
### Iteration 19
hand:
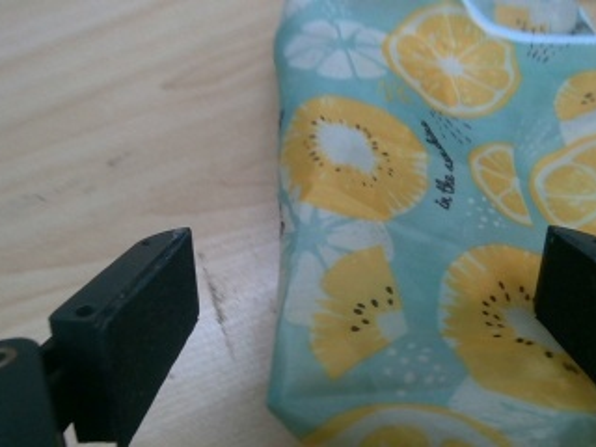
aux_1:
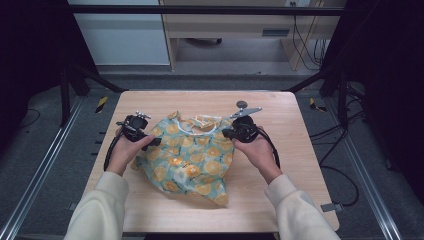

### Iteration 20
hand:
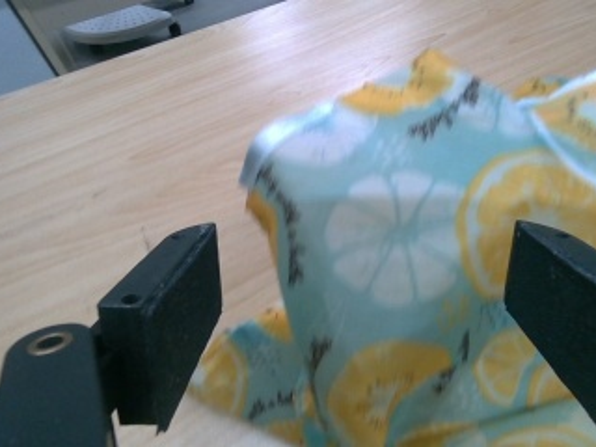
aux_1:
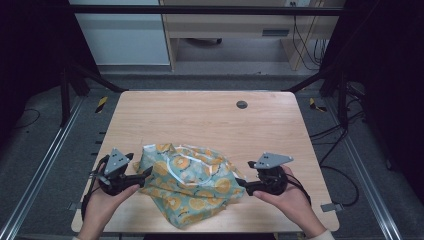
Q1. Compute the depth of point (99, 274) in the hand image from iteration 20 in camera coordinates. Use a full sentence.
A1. Seen from the camera, point (99, 274) in the hand image from iteration 20 lies at a depth of 10.3 in.

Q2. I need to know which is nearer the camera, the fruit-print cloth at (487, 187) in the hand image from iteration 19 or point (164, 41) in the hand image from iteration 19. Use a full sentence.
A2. The nearer to the camera, of the fruit-print cloth at (487, 187) in the hand image from iteration 19 and point (164, 41) in the hand image from iteration 19, is the fruit-print cloth at (487, 187) in the hand image from iteration 19.


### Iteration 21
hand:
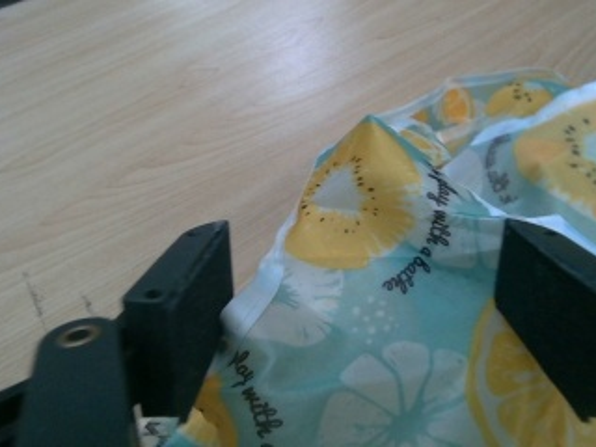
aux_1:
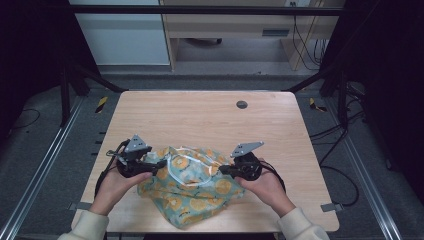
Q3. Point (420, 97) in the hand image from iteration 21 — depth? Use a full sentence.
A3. From the lens, point (420, 97) in the hand image from iteration 21 is about 10.8 in away.

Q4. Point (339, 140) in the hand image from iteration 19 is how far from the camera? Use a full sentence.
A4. Seen from the camera, point (339, 140) in the hand image from iteration 19 lies at a depth of 4.4 in.

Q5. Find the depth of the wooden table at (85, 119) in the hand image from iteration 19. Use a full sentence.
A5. Measured from the camera, the wooden table at (85, 119) in the hand image from iteration 19 is 7.4 in away.

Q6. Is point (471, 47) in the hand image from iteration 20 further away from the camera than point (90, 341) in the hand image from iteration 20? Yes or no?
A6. yes

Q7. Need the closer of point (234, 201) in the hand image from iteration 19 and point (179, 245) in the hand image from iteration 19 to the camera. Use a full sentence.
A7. Weighing point (234, 201) in the hand image from iteration 19 against point (179, 245) in the hand image from iteration 19 for camera distance, the nearer is point (179, 245) in the hand image from iteration 19.

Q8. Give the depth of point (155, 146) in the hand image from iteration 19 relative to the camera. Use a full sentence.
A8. The z-distance from the camera to point (155, 146) in the hand image from iteration 19 is 7.1 in.

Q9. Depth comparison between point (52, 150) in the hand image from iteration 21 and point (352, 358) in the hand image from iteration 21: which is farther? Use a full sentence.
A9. Between point (52, 150) in the hand image from iteration 21 and point (352, 358) in the hand image from iteration 21, the object deeper in the scene is point (52, 150) in the hand image from iteration 21.

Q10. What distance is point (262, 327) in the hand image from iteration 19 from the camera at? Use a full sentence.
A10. The camera's distance to point (262, 327) in the hand image from iteration 19 comes out to 6.1 in.

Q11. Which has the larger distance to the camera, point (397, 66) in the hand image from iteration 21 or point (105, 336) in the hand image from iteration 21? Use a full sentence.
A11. Ranking point (397, 66) in the hand image from iteration 21 and point (105, 336) in the hand image from iteration 21 by depth, the farther comes out as point (397, 66) in the hand image from iteration 21.

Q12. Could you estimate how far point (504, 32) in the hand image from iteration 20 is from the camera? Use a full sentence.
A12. Judging by eye, point (504, 32) in the hand image from iteration 20 is 15.5 in from the camera.

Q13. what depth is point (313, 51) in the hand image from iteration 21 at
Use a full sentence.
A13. From the lens, point (313, 51) in the hand image from iteration 21 is about 12.1 in away.

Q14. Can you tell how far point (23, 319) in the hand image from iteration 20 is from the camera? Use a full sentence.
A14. Point (23, 319) in the hand image from iteration 20 sits 9.7 in from the camera.

